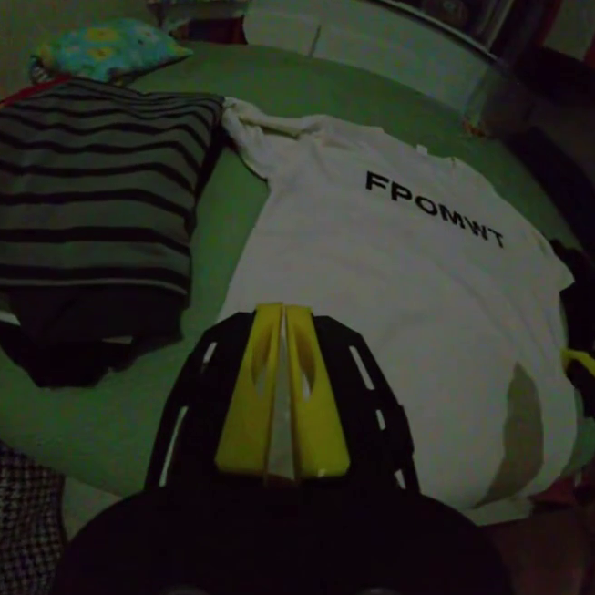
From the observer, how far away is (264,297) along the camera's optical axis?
40.4 cm

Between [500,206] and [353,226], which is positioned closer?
[353,226]

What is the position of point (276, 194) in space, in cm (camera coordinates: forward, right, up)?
(50.5, -4.1, 21.1)

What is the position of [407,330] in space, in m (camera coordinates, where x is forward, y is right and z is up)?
(0.427, 0.195, -0.055)

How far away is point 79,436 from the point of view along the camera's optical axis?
269mm

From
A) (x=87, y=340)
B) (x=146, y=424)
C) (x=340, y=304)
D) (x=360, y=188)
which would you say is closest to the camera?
(x=87, y=340)

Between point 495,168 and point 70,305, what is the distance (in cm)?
173.0

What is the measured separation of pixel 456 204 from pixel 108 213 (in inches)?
32.69

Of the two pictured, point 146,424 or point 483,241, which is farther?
point 483,241

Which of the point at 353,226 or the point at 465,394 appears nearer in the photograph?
the point at 465,394

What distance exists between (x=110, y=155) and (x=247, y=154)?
29.7 cm

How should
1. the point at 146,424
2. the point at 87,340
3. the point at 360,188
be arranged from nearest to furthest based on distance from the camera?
the point at 87,340 → the point at 146,424 → the point at 360,188

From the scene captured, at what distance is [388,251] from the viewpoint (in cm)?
50.3

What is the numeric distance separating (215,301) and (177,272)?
0.082 m

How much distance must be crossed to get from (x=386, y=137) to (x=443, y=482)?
963 millimetres

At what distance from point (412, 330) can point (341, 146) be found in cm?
53.1

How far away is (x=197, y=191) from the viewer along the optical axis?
0.477 meters

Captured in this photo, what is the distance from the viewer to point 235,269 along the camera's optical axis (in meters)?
0.420

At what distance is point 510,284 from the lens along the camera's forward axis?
0.541 meters

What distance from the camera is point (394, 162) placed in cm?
68.7

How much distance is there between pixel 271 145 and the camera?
1.918 ft

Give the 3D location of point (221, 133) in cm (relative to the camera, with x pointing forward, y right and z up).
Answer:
(56.3, -18.5, 41.8)

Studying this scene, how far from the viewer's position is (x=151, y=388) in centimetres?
32.2
